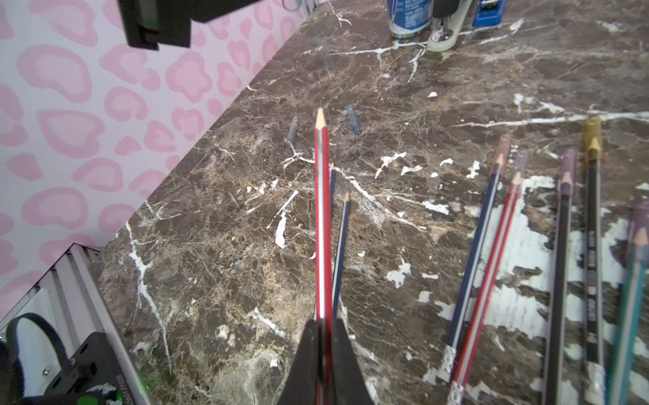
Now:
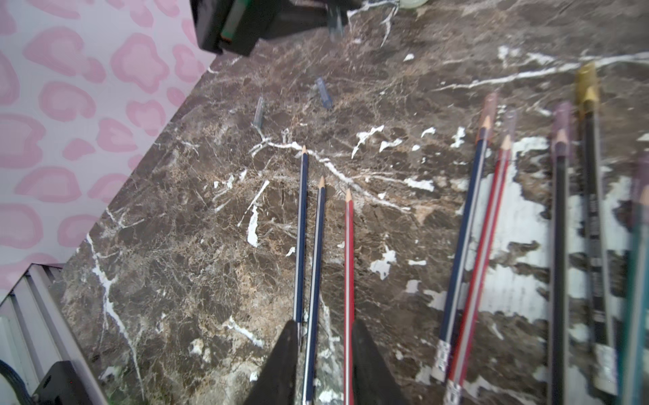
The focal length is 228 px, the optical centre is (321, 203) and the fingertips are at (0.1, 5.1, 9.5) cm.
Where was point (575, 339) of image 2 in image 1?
[570, 357]
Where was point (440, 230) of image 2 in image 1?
[453, 249]
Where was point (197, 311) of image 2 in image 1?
[225, 300]
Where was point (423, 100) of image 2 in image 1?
[443, 133]
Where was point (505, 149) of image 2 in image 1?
[515, 184]
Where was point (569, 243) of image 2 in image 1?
[569, 272]
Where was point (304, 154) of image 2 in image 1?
[332, 170]
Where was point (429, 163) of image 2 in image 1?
[446, 190]
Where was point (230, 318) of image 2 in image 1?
[255, 309]
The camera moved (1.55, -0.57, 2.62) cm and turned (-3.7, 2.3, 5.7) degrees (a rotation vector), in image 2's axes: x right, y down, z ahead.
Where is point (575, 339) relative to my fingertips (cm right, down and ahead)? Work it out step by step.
Same point in image 1: (570, 357)
Lens distortion: small
Without the rotation = (570, 357) rotated by (3.7, -2.3, -5.7) degrees = (555, 308)
Shift in y = 308 - 339 = -31 px
Pixels from centre = 308 - 203 = 105 px
Depth = (focal length · move down - pixels from centre · move ahead) / shift = (228 · (-0.57) - 105 · 2.62) / (-31) = (-129.96 - 275.1) / (-31) = -405.06 / (-31) = 13.1 cm
Right of the camera ≈ 14.7 cm
Down from the camera ≈ 7.3 cm
Offset = (right, down, depth) - fingertips = (14.7, 7.3, 13.1) - (0.1, 5.1, 9.5) = (14.6, 2.2, 3.6) cm
If I closed now, would that point be between the fingertips? no
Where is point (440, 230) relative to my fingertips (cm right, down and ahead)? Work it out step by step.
Same point in image 1: (453, 249)
Lens distortion: small
Without the rotation = (453, 249) rotated by (3.7, -2.3, -5.7) degrees = (443, 221)
Shift in y = 221 - 230 = -9 px, too small to triangulate
Depth by eye ≈ 16.7 cm
Right of the camera ≈ 8.7 cm
Down from the camera ≈ 1.8 cm
Offset = (right, down, depth) - fingertips = (8.7, 1.8, 16.7) - (0.1, 5.1, 9.5) = (8.6, -3.3, 7.2) cm
If I closed now, would that point be between the fingertips? no
